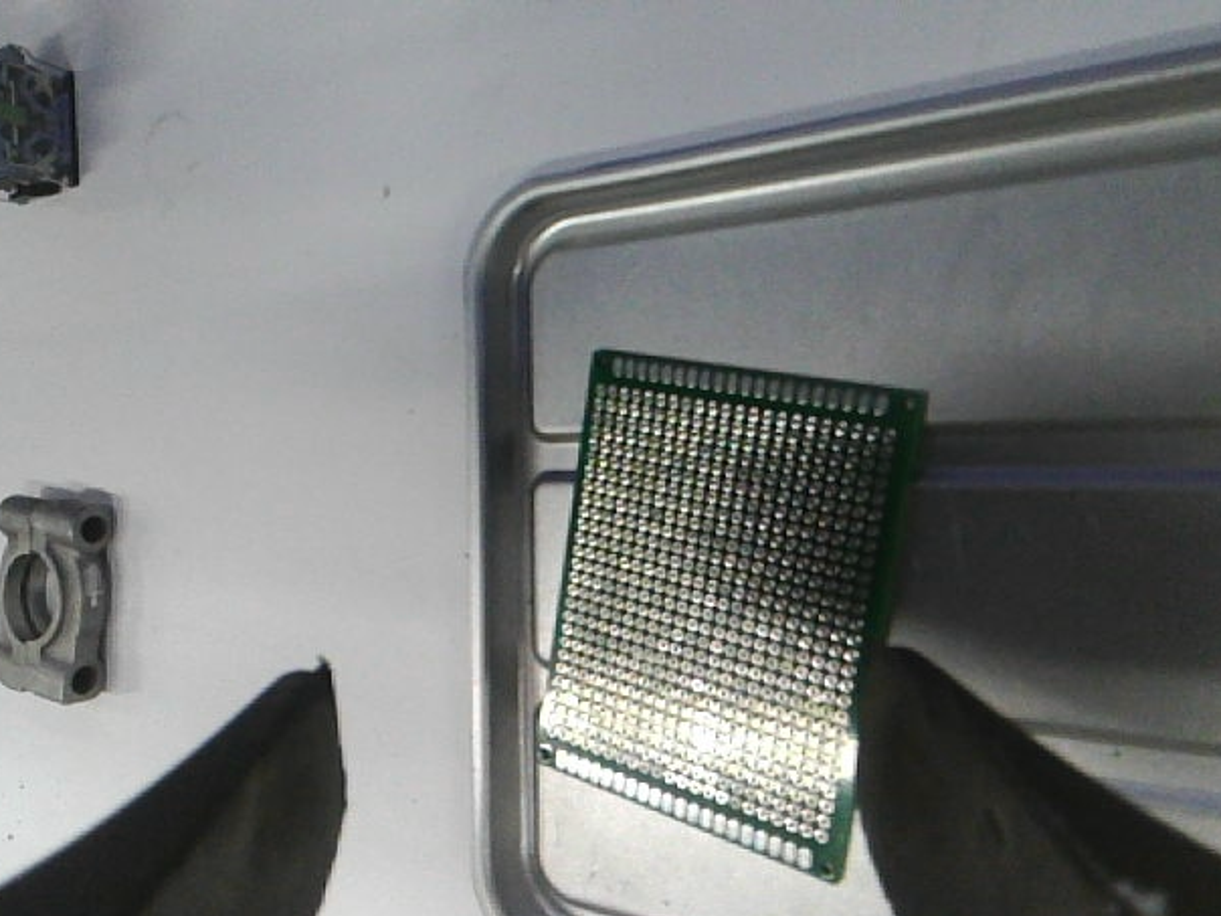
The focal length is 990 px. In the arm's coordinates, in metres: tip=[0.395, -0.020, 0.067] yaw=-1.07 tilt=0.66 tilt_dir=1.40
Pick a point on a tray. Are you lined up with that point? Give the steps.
Tray: pixel (1009, 247)
Where the gripper would land if lowered vertically: (785, 661)
Error right in the picture ≈ 0.036 m
Error up in the picture ≈ 0.064 m
Picture right, in the arm's axes = (cos(yaw), sin(yaw)) = (cos(-1.07), sin(-1.07)) = (0.480, -0.877)
Picture up, in the arm's axes = (-sin(yaw), cos(yaw)) = (0.877, 0.480)
Move = error right * picture right + error up * picture up = 0.036 * (0.480, -0.877) + 0.064 * (0.877, 0.480) = (0.073, -0.001) m
Goal = tip + move = (0.395, -0.020) + (0.073, -0.001) = (0.468, -0.021) m
Length of the move = sqrt(0.073^2 + (-0.001)^2) = 0.073 m
Lined up (within 0.02 m)? 0.073 >= 0.02, so no
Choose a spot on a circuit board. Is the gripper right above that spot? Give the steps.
Circuit board: pixel (738, 510)
Where the gripper would land if lowered vertically: (785, 661)
Error right in the picture ≈ -0.008 m
Error up in the picture ≈ 0.026 m
Picture right, in the arm's axes = (cos(yaw), sin(yaw)) = (cos(-1.07), sin(-1.07)) = (0.480, -0.877)
Picture up, in the arm's axes = (-sin(yaw), cos(yaw)) = (0.877, 0.480)
Move = error right * picture right + error up * picture up = -0.008 * (0.480, -0.877) + 0.026 * (0.877, 0.480) = (0.019, 0.019) m
Goal = tip + move = (0.395, -0.020) + (0.019, 0.019) = (0.414, -0.001) m
Length of the move = sqrt(0.019^2 + 0.019^2) = 0.027 m
Lined up (within 0.02 m)? 0.027 >= 0.02, so no
